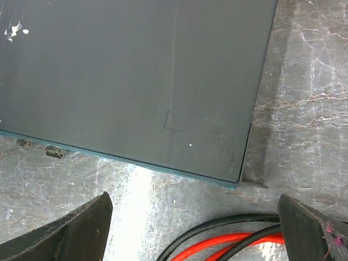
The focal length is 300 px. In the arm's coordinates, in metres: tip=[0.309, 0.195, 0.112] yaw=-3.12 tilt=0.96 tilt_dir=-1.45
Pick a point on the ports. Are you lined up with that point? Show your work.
Ports: pixel (51, 152)
Spot straight below the gripper: (212, 196)
Error right in the picture ~ -0.128 m
Error up in the picture ~ 0.037 m
Picture right, in the arm's axes = (cos(yaw), sin(yaw)) = (cos(-3.12), sin(-3.12)) = (-1.000, -0.022)
Picture up, in the arm's axes = (-sin(yaw), cos(yaw)) = (0.022, -1.000)
Move = error right * picture right + error up * picture up = -0.128 * (-1.000, -0.022) + 0.037 * (0.022, -1.000) = (0.129, -0.034) m
Goal = tip + move = (0.309, 0.195) + (0.129, -0.034) = (0.438, 0.161) m
Length of the move = sqrt(0.129**2 + (-0.034)**2) = 0.133 m
Lined up (within 0.02 m)? 0.133 >= 0.02, so no
